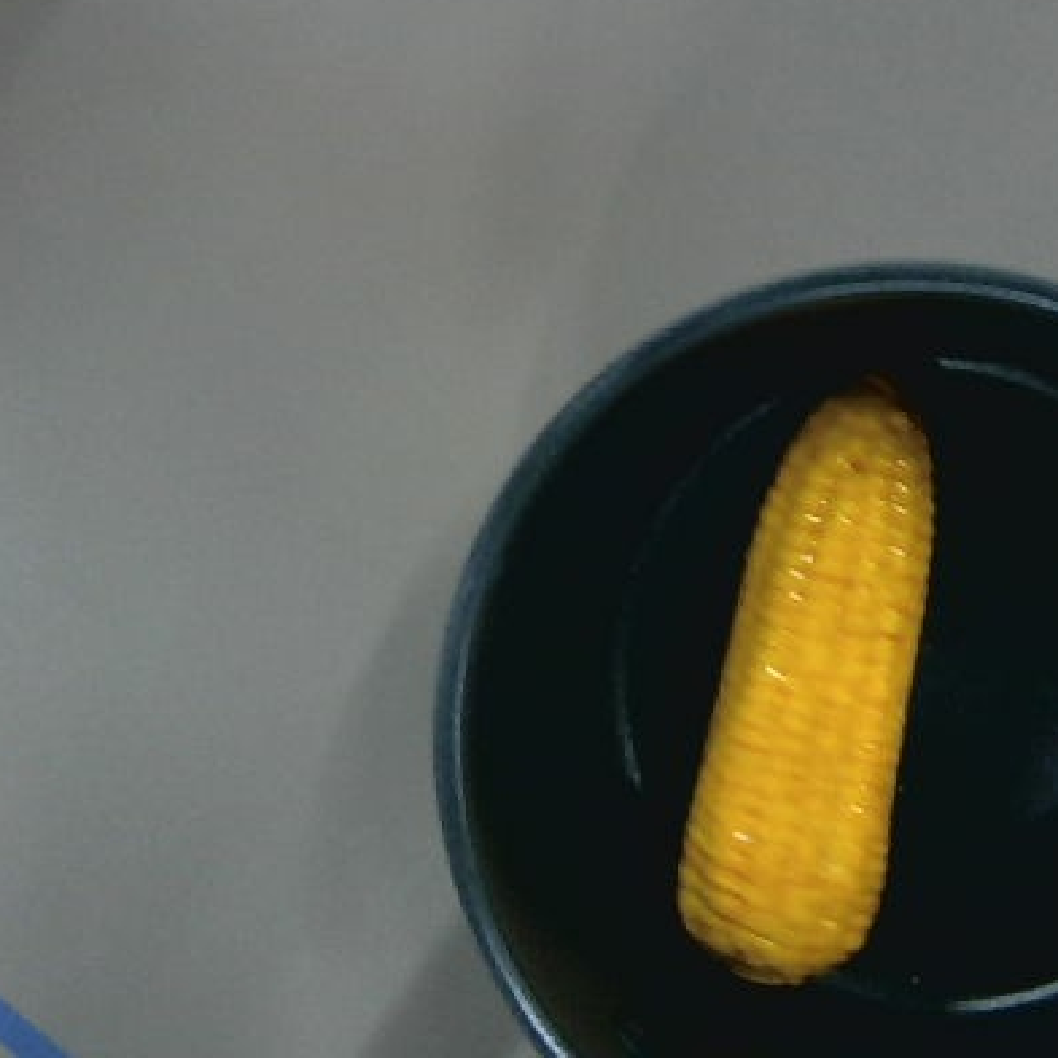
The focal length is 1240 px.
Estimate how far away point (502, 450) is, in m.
0.323
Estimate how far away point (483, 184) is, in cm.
32.6
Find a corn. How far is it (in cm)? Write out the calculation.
Position in the image: (782, 870)
Endpoints: (762, 981), (871, 383)
Size in the image = √((871 - 762)² + (981 - 383)²) = 608 px
Real size ≈ 13.1 cm
Distance from the camera = focal length · real size / size in the image = 1240 · 13.1 / 608 = 26.7 cm
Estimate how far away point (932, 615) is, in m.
0.297
